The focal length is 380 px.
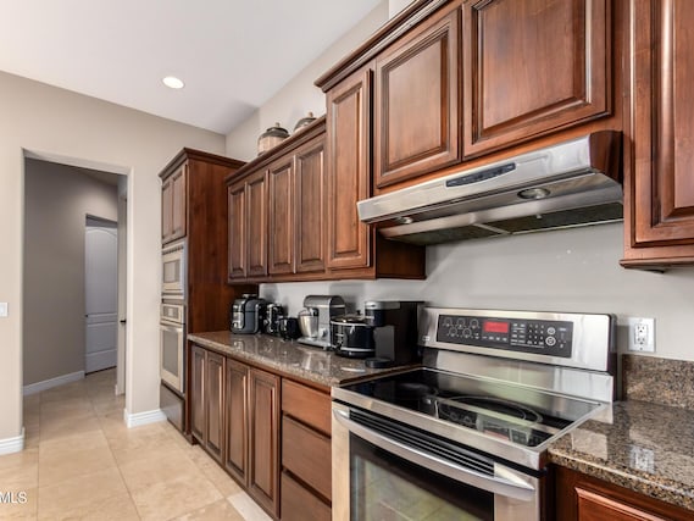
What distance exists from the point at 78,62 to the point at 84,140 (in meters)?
0.74

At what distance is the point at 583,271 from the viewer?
146cm

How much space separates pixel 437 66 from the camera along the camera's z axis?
1520 millimetres

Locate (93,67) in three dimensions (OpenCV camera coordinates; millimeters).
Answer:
(-2000, -1516, 2883)

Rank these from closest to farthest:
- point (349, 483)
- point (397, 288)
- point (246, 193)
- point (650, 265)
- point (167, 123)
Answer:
point (650, 265) < point (349, 483) < point (397, 288) < point (246, 193) < point (167, 123)

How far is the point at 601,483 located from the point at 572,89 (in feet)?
3.43

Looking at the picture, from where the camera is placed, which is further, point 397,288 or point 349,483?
point 397,288

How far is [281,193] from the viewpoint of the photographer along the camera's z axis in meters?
2.61

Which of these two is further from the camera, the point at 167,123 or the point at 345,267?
the point at 167,123

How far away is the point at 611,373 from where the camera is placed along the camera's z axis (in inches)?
51.8

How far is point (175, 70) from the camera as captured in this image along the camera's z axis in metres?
2.93

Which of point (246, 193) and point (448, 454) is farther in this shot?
point (246, 193)

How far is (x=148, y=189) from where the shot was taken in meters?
3.66

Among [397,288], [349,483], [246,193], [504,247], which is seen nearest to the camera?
[349,483]

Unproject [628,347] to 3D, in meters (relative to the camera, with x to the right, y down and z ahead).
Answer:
(0.97, 0.30, 1.35)

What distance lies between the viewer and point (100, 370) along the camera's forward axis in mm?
5610

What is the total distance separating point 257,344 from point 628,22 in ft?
7.57

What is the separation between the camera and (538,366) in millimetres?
1486

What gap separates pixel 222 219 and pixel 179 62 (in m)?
1.25

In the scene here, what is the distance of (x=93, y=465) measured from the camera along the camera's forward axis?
104 inches

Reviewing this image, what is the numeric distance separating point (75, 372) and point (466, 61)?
601 centimetres

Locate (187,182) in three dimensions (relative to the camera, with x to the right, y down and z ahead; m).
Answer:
(-1.35, -0.66, 3.12)

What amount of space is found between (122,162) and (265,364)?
2737mm
